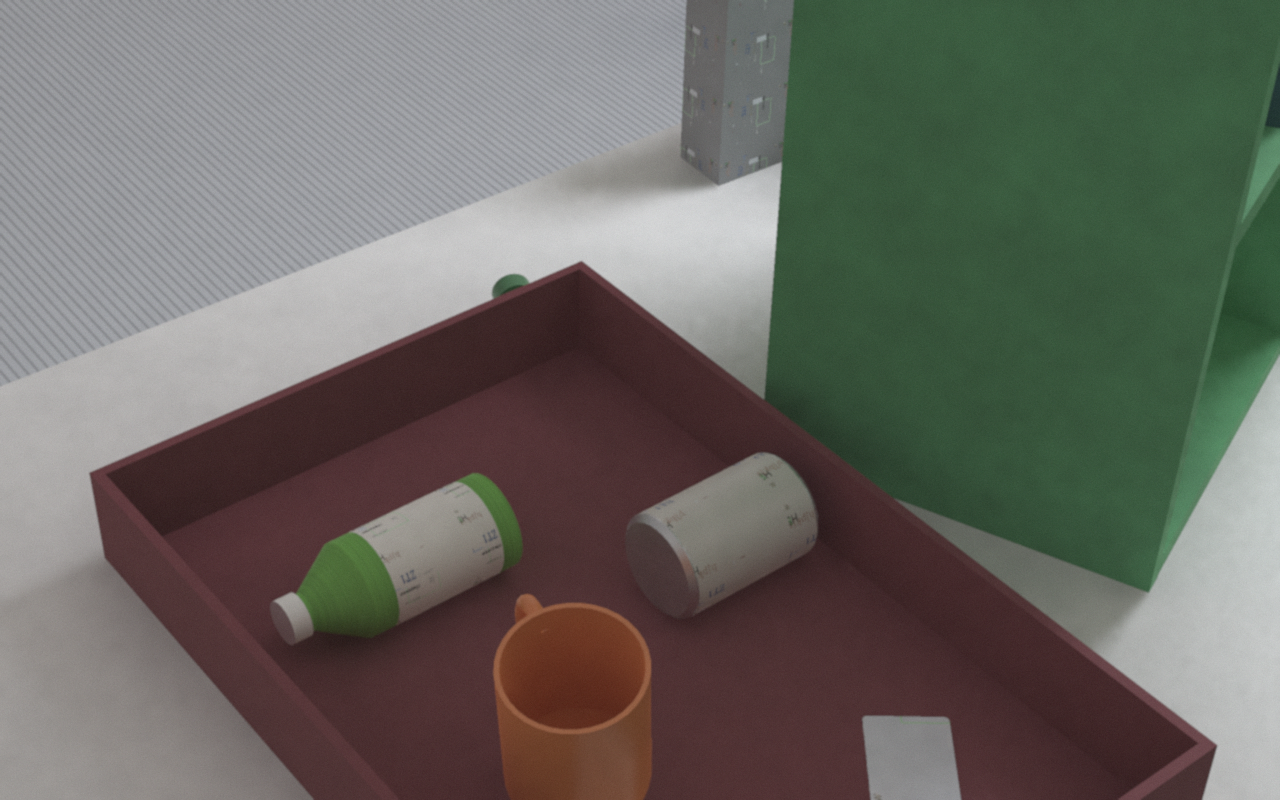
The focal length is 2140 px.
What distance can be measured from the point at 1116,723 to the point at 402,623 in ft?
1.49

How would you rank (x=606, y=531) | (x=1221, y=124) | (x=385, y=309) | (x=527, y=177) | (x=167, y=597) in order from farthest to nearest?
1. (x=527, y=177)
2. (x=385, y=309)
3. (x=606, y=531)
4. (x=167, y=597)
5. (x=1221, y=124)

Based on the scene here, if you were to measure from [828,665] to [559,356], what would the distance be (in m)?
0.37

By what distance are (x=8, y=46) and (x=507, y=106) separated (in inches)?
34.44

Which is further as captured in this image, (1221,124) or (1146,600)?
(1146,600)

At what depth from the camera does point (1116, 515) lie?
4.618 ft

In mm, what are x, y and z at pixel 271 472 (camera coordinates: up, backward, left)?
(-50, -1482, 255)

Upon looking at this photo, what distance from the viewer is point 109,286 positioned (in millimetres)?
3121

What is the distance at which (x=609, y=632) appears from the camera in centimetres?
121.2

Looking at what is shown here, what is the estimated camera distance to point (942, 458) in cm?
145.6

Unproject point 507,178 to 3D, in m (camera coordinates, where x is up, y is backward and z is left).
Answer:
(0.348, -3.369, 0.208)

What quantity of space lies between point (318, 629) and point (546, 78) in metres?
2.37

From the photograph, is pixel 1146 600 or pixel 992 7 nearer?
pixel 992 7

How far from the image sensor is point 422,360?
152.1 centimetres

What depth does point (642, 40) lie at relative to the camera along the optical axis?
12.209ft

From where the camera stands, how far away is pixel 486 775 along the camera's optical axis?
128.9cm

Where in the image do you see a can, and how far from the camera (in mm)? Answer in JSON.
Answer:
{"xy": [721, 535], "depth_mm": 1363}

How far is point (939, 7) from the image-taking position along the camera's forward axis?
1265mm
